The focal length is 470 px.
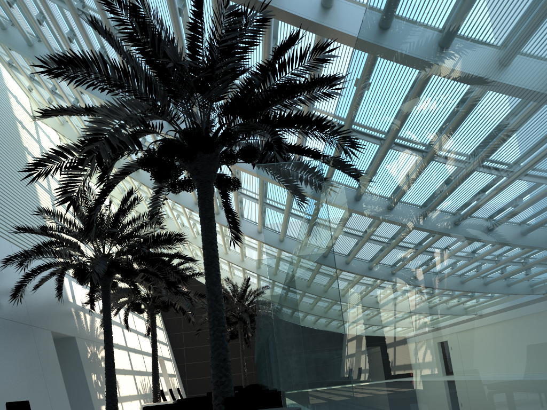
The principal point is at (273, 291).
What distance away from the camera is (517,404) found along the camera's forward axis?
123 centimetres

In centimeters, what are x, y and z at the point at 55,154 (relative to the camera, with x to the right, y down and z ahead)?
(-332, -210, 710)

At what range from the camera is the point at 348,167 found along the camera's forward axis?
2769mm

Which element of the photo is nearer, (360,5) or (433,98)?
(433,98)

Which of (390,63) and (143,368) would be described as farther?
(143,368)

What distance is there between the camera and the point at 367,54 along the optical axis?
7.18 ft

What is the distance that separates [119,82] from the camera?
674cm

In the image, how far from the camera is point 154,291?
16335 millimetres

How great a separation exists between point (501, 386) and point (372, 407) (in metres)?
1.53

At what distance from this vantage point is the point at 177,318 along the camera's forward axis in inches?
1459

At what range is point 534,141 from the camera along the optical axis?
41.4 inches

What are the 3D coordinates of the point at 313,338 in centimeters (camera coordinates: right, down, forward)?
(29, 33, 334)

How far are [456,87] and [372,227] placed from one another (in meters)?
1.06

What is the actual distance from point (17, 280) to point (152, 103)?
27.7 ft

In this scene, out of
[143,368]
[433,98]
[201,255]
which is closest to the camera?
[433,98]

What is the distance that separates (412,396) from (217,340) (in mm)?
4772

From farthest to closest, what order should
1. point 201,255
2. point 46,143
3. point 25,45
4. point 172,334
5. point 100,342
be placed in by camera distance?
point 172,334 → point 201,255 → point 46,143 → point 100,342 → point 25,45

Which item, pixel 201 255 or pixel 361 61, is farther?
pixel 201 255

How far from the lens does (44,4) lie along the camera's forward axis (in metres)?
10.8

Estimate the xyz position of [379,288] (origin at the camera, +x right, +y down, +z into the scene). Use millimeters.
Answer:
(541, -18, 2390)

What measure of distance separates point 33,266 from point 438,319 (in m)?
15.0

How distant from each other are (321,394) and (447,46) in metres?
2.37

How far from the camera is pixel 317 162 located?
3.60 meters
